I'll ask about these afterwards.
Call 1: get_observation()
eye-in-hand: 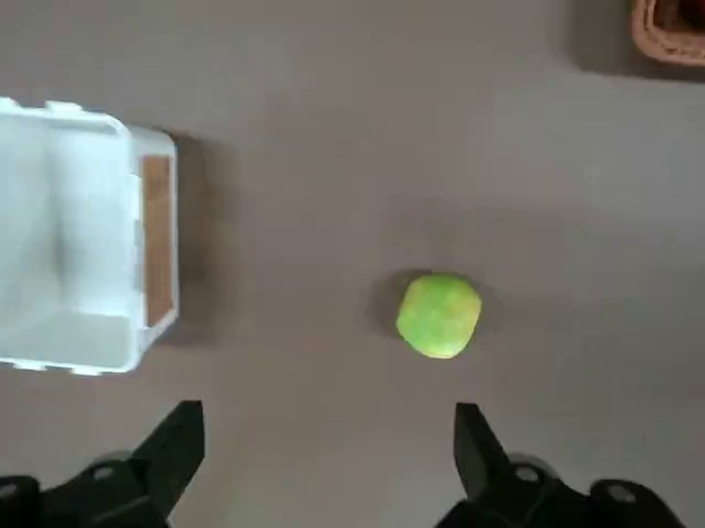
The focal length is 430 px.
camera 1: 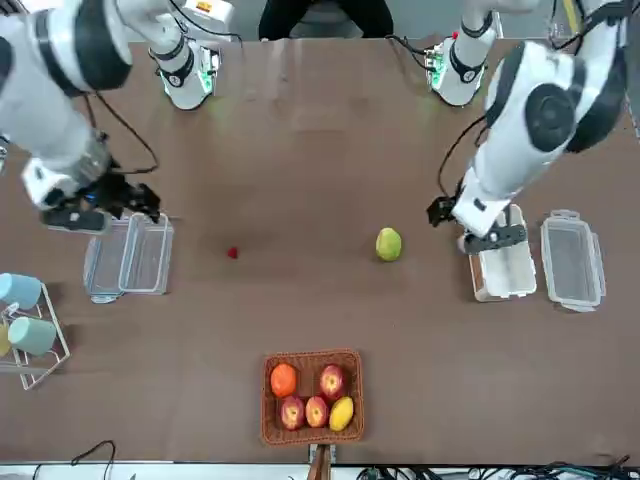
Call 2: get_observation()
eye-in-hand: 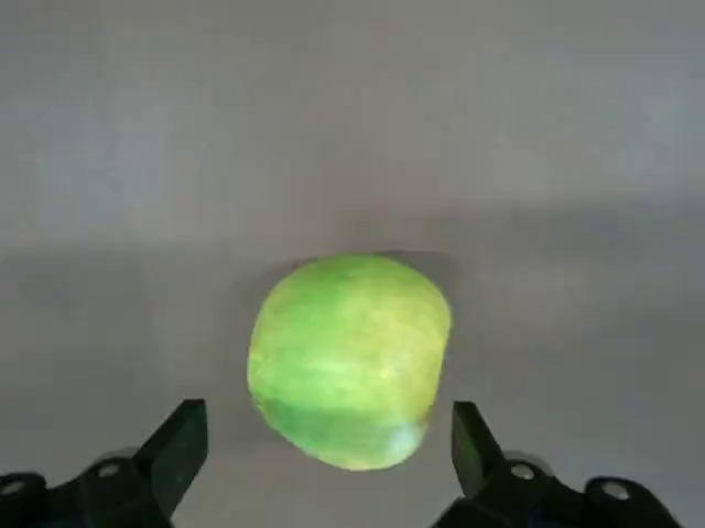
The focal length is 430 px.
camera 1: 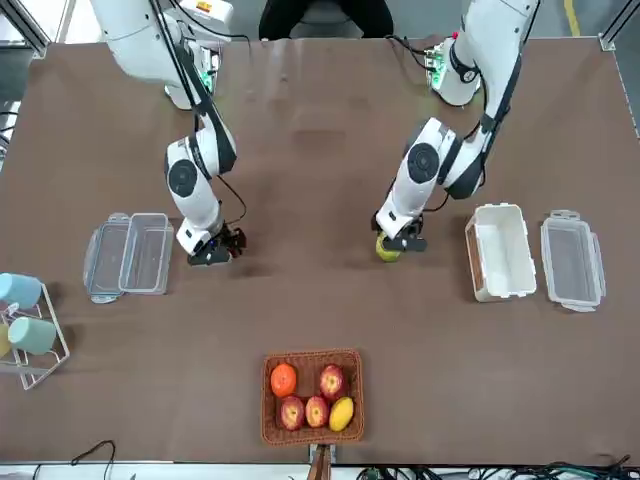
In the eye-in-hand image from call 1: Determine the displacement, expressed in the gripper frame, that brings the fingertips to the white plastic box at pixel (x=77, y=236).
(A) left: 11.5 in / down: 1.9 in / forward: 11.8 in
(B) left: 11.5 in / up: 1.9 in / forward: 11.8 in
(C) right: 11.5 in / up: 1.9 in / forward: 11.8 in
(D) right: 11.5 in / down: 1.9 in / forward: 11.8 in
(B) left: 11.5 in / up: 1.9 in / forward: 11.8 in
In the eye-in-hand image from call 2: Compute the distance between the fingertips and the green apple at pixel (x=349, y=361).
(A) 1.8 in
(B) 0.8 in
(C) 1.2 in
(C) 1.2 in
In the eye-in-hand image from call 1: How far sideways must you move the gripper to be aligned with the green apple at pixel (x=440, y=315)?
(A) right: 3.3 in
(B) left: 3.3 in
(A) right: 3.3 in
